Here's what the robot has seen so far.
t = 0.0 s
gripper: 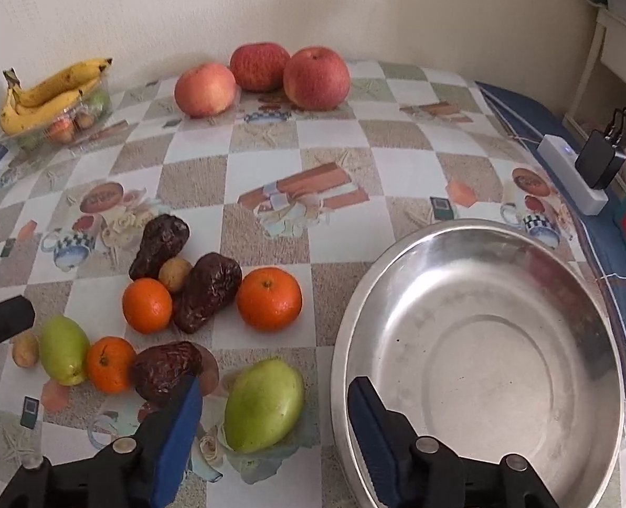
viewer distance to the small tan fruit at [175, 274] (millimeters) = 195
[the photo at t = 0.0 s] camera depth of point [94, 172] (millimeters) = 291
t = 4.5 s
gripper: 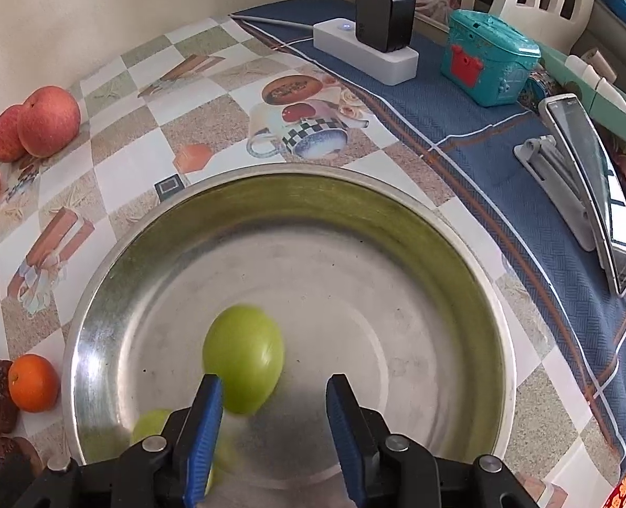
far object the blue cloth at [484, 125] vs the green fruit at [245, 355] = blue cloth
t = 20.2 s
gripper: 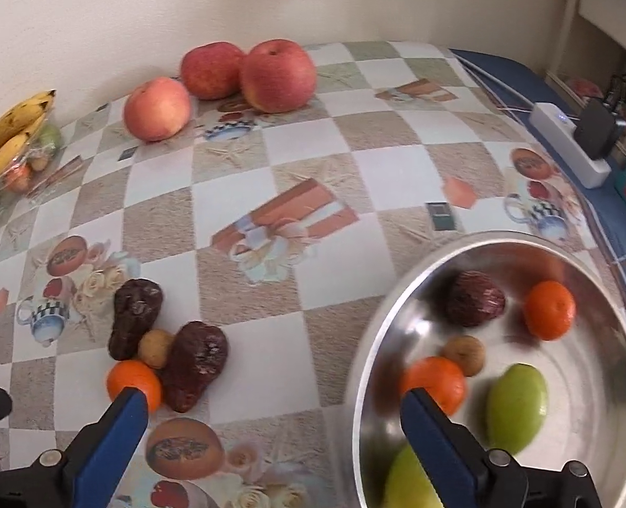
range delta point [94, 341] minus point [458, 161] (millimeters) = -63
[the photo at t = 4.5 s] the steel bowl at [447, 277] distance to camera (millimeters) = 163
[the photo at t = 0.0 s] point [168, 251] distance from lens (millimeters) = 207
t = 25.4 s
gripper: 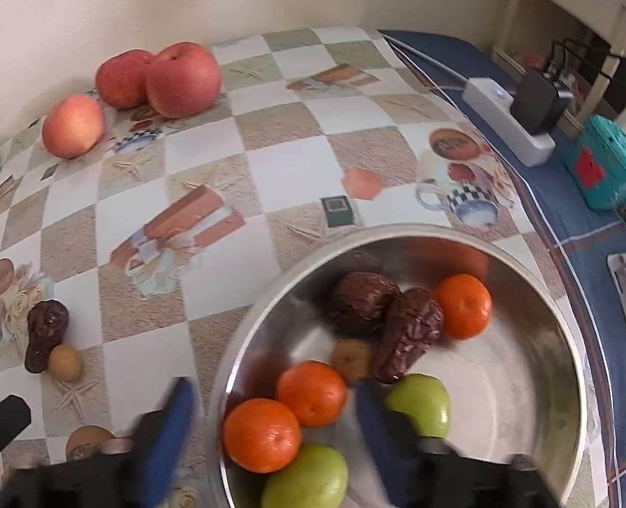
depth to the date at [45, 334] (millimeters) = 152
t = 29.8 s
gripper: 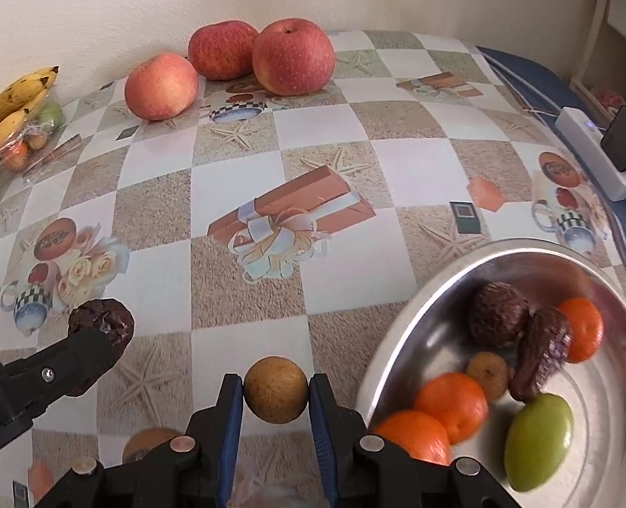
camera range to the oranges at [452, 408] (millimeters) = 120
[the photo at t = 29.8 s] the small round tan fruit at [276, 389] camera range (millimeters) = 104
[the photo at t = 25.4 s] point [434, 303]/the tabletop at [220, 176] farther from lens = tabletop at [220, 176]
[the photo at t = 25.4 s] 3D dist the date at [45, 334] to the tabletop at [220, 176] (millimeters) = 172
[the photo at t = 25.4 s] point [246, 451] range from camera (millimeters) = 119
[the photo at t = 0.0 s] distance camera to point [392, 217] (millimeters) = 253
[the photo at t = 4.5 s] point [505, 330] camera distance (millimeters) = 136
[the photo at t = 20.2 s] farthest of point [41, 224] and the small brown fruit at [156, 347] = point [41, 224]
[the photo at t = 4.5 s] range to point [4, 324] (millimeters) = 167
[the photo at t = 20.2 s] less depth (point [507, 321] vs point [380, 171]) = point [507, 321]
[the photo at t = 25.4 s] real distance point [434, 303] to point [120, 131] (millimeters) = 332
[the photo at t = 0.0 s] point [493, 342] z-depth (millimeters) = 197
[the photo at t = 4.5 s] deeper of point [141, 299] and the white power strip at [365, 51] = white power strip at [365, 51]
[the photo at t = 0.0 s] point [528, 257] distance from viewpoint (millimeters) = 213
